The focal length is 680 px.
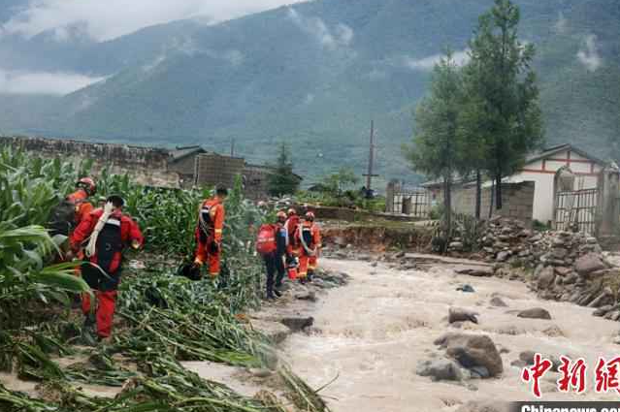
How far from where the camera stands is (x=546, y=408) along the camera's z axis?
16.3ft

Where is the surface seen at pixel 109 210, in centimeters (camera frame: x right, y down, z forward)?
(-213, 5, 714)

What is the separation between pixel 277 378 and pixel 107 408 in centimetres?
208

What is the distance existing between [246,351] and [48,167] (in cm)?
446

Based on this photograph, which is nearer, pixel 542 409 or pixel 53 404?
pixel 53 404

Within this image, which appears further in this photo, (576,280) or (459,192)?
(459,192)

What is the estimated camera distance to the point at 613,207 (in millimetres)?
17192

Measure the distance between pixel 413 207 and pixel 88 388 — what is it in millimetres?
38489

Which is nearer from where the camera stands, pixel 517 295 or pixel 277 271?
pixel 277 271

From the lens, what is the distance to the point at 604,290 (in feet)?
41.8

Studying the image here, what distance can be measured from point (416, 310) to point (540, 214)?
956 inches

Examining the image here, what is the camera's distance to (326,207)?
3179cm

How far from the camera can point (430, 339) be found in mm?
9399

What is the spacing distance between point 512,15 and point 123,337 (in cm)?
2767

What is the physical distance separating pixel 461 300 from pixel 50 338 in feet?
32.1

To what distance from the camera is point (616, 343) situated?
31.4 ft

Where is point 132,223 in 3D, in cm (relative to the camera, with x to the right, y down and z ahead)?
(-190, 19, 722)

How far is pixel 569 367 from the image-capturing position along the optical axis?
698cm

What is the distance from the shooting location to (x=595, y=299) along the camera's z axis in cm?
1291

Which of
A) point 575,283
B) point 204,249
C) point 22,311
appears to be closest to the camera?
point 22,311

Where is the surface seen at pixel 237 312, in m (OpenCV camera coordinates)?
(-0.92, 1.35, 8.57)

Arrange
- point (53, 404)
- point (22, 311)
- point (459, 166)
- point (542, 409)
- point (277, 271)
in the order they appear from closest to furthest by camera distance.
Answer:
point (53, 404) → point (542, 409) → point (22, 311) → point (277, 271) → point (459, 166)

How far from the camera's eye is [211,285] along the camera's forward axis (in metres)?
9.17
